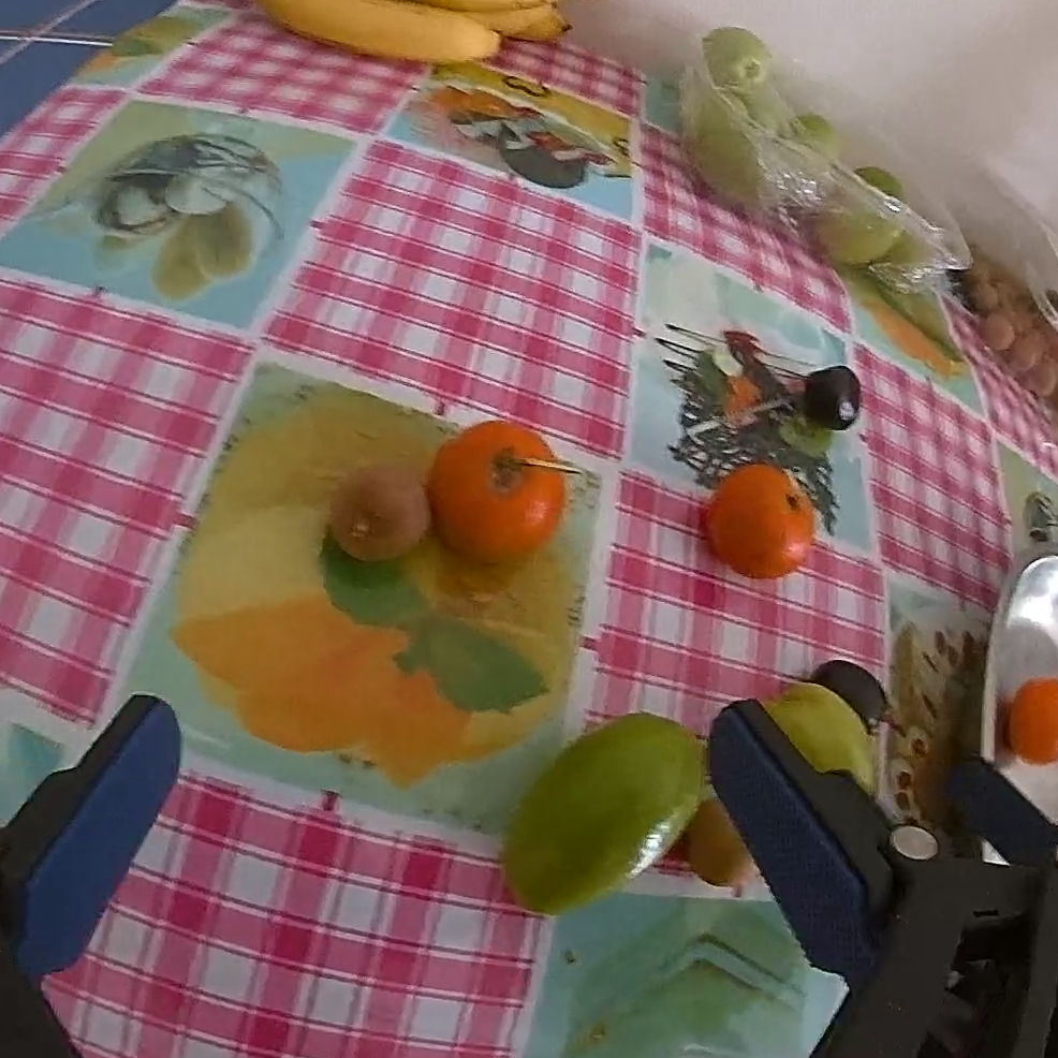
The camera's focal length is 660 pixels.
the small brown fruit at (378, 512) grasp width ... 0.025 m.
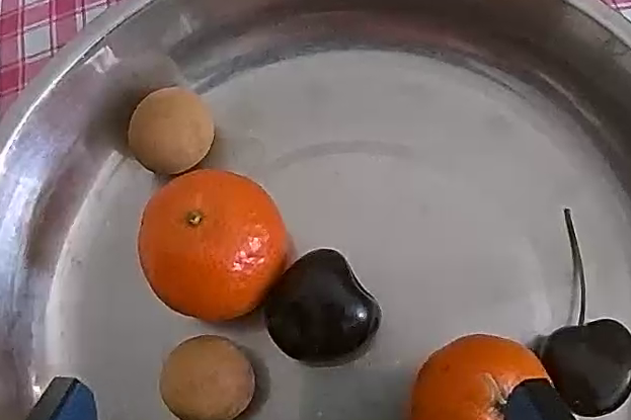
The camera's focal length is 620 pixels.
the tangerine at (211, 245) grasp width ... 0.039 m.
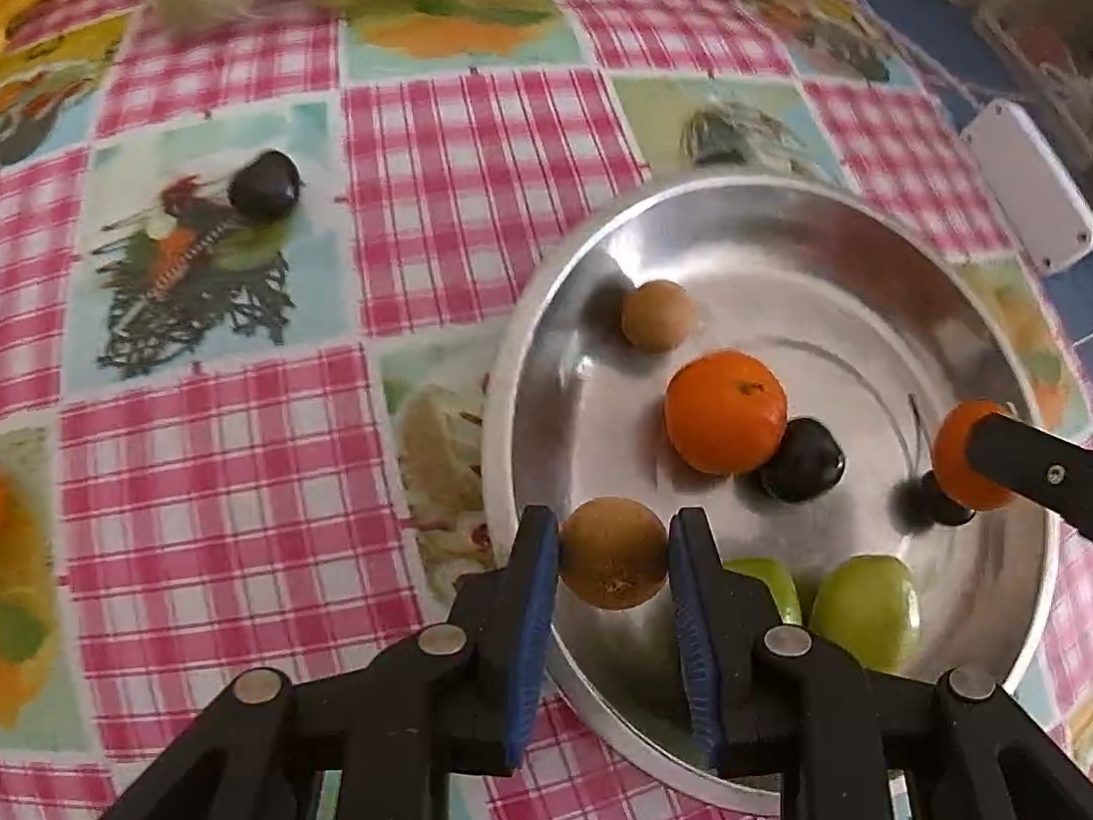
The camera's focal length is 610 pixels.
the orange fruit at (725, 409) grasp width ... 0.039 m.
